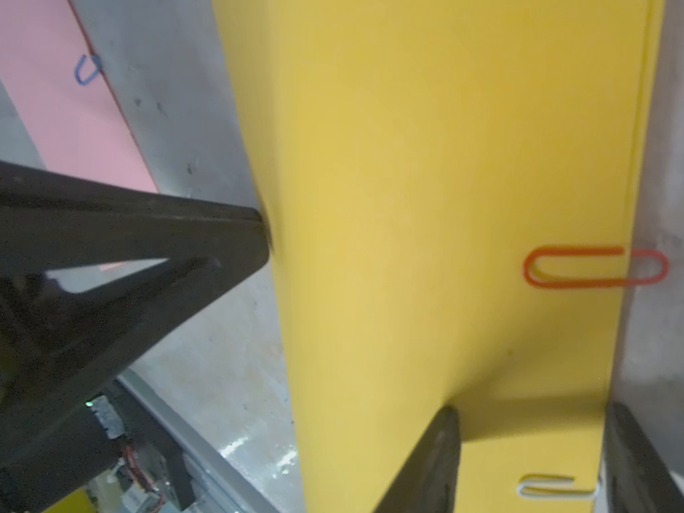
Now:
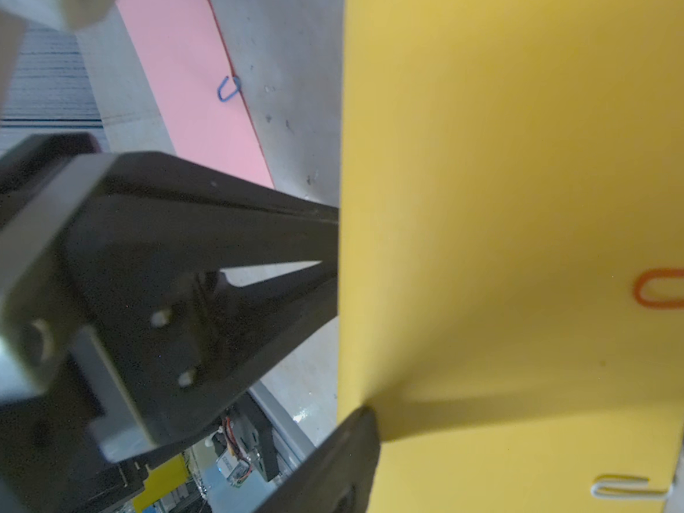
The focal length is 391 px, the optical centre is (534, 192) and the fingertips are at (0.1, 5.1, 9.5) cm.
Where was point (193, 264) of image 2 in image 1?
out of view
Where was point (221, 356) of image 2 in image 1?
[42, 371]
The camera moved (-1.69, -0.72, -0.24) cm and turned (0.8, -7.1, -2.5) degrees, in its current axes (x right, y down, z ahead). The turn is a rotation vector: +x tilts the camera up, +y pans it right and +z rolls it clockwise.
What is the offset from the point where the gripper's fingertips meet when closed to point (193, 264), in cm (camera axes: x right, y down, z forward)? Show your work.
Match in image 1: out of view, so can't triangulate
Depth ≈ 8.9 cm
Right of the camera = (x - centre x) * depth / focal length = (193 - 534) * 8.9 / 391 = -7.8 cm
Down from the camera = (y - centre y) * depth / focal length = (264 - 192) * 8.9 / 391 = 1.6 cm
Offset = (right, down, depth) - fingertips = (-7.8, 1.6, 8.9) - (0.1, 5.1, 9.5) = (-7.9, -3.5, -0.6) cm
Would the fingertips close on that exact spot? no
